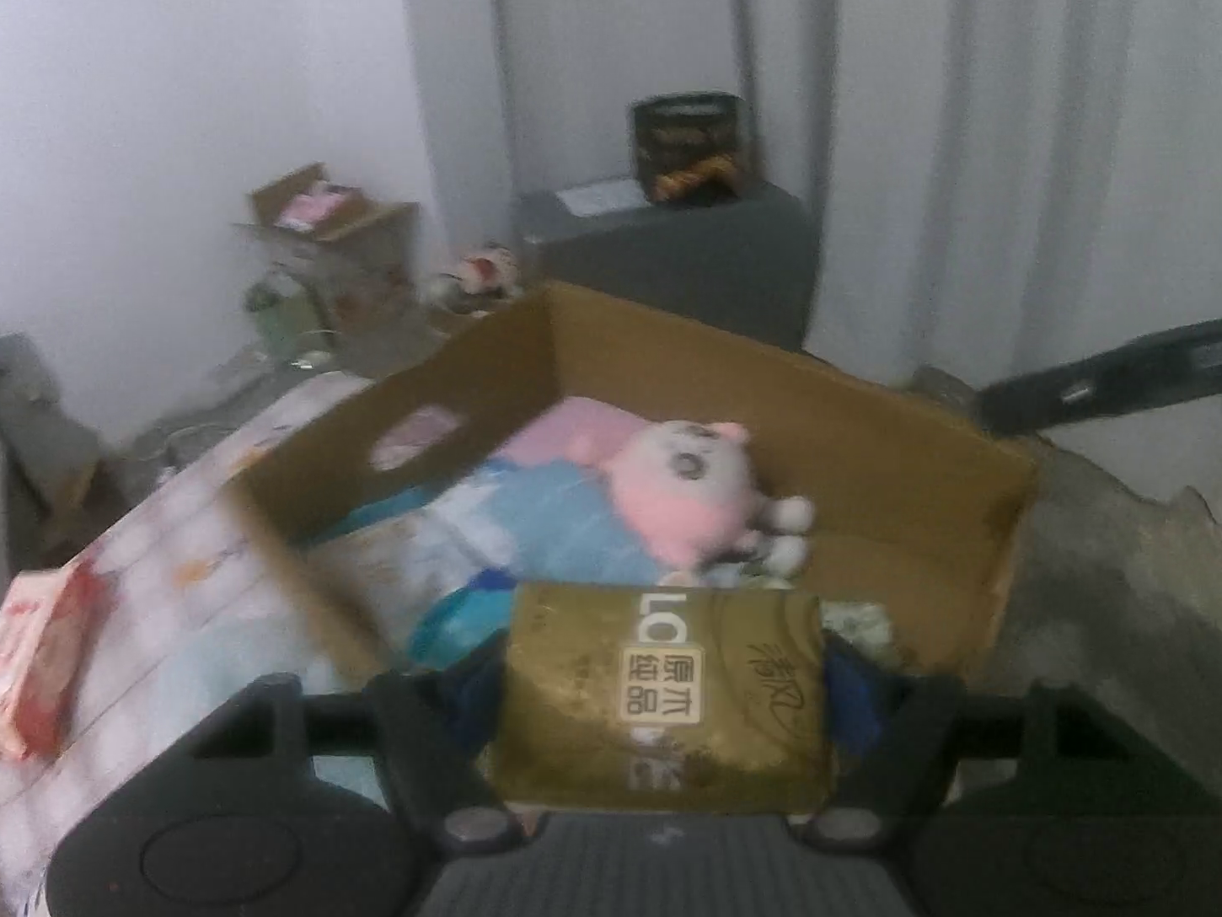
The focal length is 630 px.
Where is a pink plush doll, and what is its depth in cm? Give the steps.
Pixel: (683, 487)
Edges: (646, 543), (746, 453)
Span in pixels = √((746 - 646)² + (543 - 453)²) = 135 px
True span ≈ 8.2 cm
Distance = focal length · true span / span in pixels = 630 · 8.2 / 135 = 38.3 cm
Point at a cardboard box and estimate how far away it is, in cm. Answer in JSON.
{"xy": [922, 502], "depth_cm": 36.8}
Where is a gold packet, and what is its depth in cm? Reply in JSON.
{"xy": [637, 697], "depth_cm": 12.3}
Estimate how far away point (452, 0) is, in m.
1.164
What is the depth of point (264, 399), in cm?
148.6
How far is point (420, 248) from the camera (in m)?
1.609
